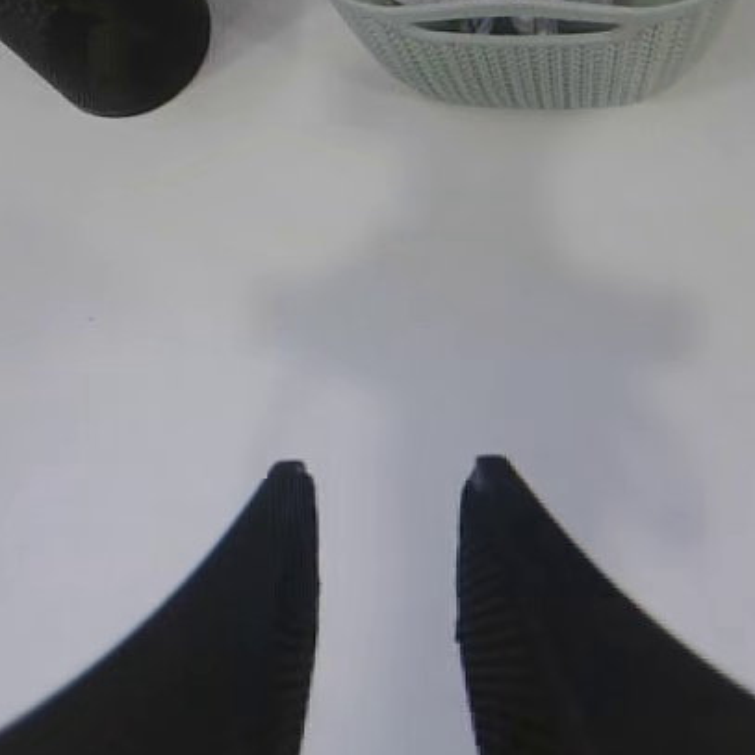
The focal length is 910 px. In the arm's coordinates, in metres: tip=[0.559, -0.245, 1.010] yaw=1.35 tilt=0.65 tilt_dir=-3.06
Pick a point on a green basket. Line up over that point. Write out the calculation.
Green basket: pixel (618, 52)
Where the gripper would land: (505, 474)
Error right in the picture: about 0.046 m
Error up in the picture: about 0.136 m
Picture right, in the arm's axes = (cos(yaw), sin(yaw)) = (cos(1.35), sin(1.35)) = (0.219, 0.976)
Picture up, in the arm's axes = (-sin(yaw), cos(yaw)) = (-0.976, 0.219)
Move = error right * picture right + error up * picture up = 0.046 * (0.219, 0.976) + 0.136 * (-0.976, 0.219) = (-0.123, 0.075) m
New position = tip + move = (0.559, -0.245) + (-0.123, 0.075) = (0.436, -0.170) m
Length of the move = sqrt((-0.123)^2 + 0.075^2) = 0.144 m
Lined up to begin with (within 0.02 m)? 0.144 >= 0.02, so no
